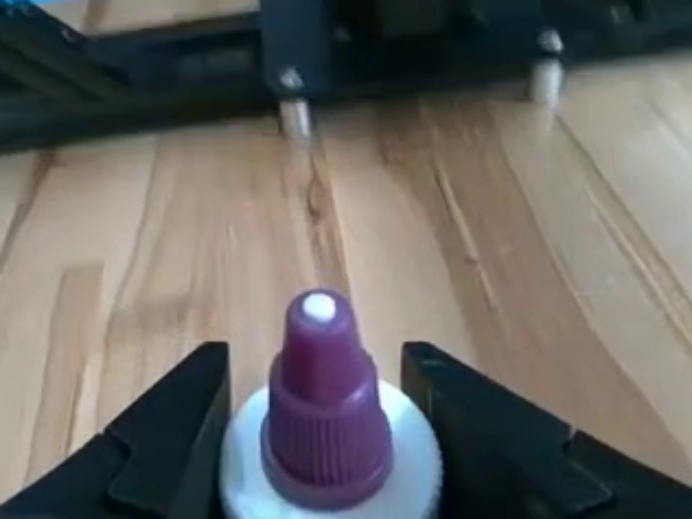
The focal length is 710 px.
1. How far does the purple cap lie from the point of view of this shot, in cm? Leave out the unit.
7.8
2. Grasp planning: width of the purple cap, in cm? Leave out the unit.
1.2
